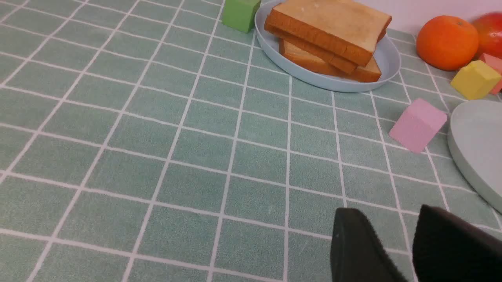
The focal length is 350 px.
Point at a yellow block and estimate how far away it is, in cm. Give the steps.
Position in the image: (476, 78)
Opposite edges: (462, 68), (488, 91)
Size in pixels = sqrt((488 - 462)^2 + (91 - 68)^2) = 35 px
Physical size: about 4.3 cm
Depth = focal length * physical size / size in pixels = 350 * 4.3 / 35 = 43.0 cm
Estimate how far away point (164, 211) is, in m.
0.228
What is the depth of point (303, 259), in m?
0.232
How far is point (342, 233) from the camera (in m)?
0.099
